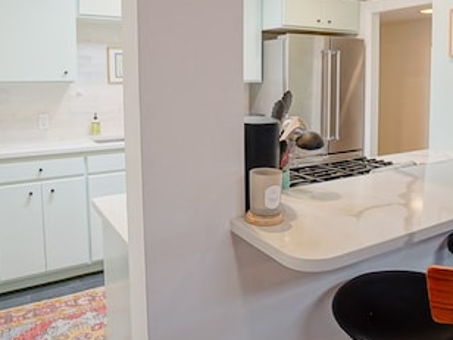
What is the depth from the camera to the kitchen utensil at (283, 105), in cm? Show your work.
Opposite edges: (288, 90), (276, 120)
Real size across the line of sight ≈ 11.3 cm
Size in pixels = √((288 − 276)² + (120 − 90)²) = 32 px
Focal length ≈ 430 px
Distance = focal length × real size / size in pixels = 430 × 11.3 / 32 = 151.8 cm
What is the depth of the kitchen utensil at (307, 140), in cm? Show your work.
Opposite edges: (295, 140), (323, 141)
Real size across the line of sight ≈ 10.5 cm
Size in pixels = √((323 − 295)² + (141 − 140)²) = 28 px
Distance = focal length × real size / size in pixels = 430 × 10.5 / 28 = 161.2 cm
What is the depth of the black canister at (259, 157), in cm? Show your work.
Opposite edges: (247, 115), (247, 210)
Real size across the line of sight ≈ 28.3 cm
Size in pixels = 210 − 115 = 95 px
Distance = focal length × real size / size in pixels = 430 × 28.3 / 95 = 128.1 cm
